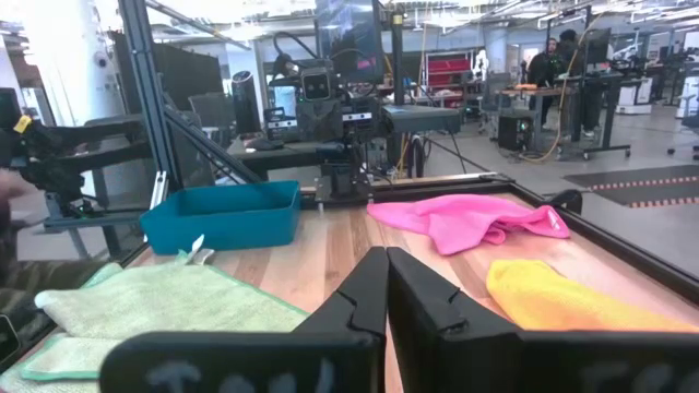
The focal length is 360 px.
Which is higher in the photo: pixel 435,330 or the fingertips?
The fingertips are higher in the photo.
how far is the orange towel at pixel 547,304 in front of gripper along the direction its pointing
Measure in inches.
Approximately 7.5 in.
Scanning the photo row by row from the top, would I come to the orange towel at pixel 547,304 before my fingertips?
No.
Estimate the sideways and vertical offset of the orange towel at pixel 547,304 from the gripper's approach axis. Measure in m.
The gripper should go 0.180 m to the right and 0.160 m down.
